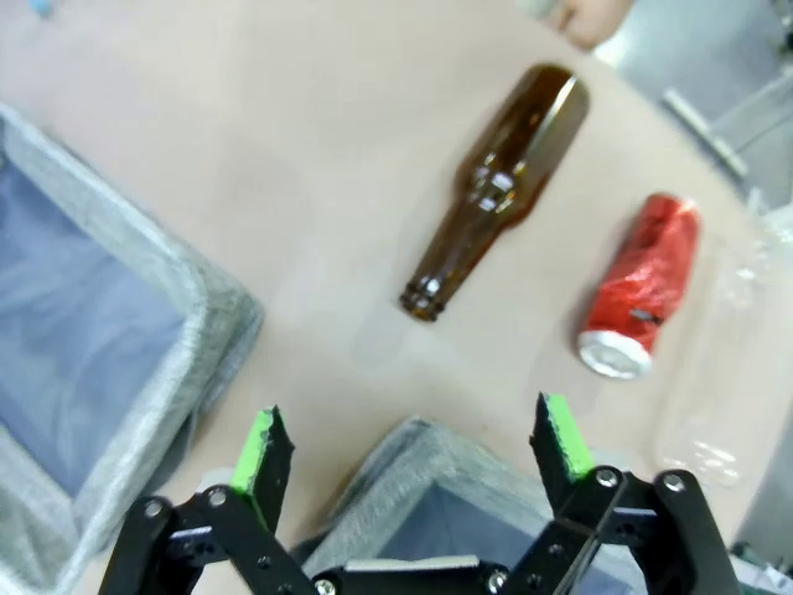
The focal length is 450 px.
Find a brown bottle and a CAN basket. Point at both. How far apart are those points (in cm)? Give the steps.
Brown bottle: pixel (496, 186), depth ~ 25.1 cm
CAN basket: pixel (385, 469), depth ~ 24.7 cm
Difference across the image ~ 17.4 cm
Depth difference = 25.1 - 24.7 = 0.4 cm
Total distance = sqrt(difference across the image**2 + depth difference**2) = sqrt(17.4**2 + 0.4**2) = 17.4 cm
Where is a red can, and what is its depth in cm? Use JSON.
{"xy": [638, 285], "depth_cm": 25.9}
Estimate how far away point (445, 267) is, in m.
0.251
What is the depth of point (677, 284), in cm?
26.4
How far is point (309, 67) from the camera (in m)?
0.289
